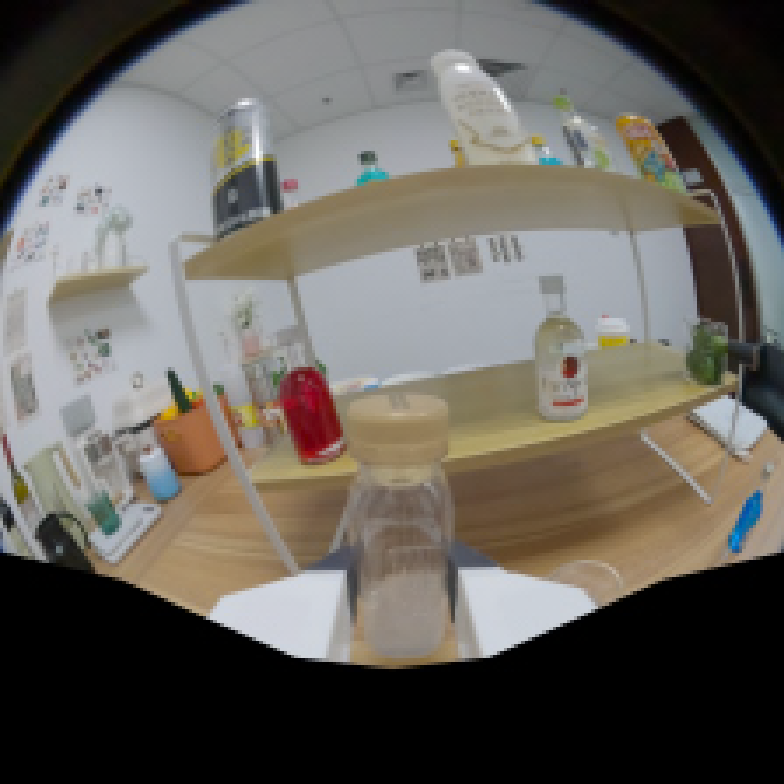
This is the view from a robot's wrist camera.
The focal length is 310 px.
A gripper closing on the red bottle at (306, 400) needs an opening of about 0.032 meters.
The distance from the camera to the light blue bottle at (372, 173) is 0.243 meters.
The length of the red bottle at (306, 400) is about 0.068 meters.
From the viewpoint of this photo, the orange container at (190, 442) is 0.575 meters away.
